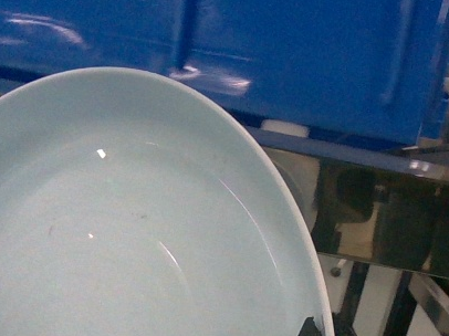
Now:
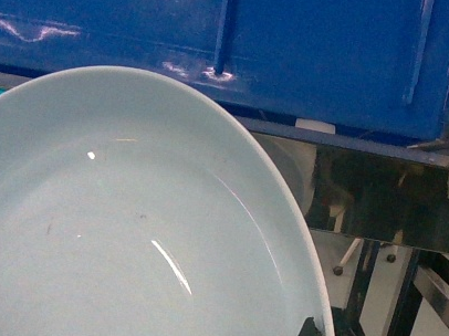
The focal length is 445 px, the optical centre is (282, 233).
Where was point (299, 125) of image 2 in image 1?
[267, 127]
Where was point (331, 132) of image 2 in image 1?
[303, 135]
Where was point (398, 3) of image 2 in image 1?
out of view
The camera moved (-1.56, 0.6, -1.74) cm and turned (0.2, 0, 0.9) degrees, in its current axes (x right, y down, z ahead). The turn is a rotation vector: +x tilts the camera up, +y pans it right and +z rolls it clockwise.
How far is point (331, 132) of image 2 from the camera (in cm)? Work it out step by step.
Same point in image 1: (303, 135)
Lens distortion: small
With the camera's turn undone = (303, 135) rotated by (-0.2, 0, -0.9) degrees = (301, 136)
Disparity in x = 301 - 331 = -30 px
Pixels from centre = 301 - 282 = 19 px
Depth = (focal length * move right - pixels from centre * move ahead) / disparity = (445 * (-1.56) - 19 * (-1.74)) / (-30) = (-694.2 - (-33.06)) / (-30) = -661.14 / (-30) = 22.0 cm
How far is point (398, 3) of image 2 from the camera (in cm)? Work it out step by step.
Same point in image 1: out of view, so can't triangulate
Estimated depth ≈ 21.3 cm
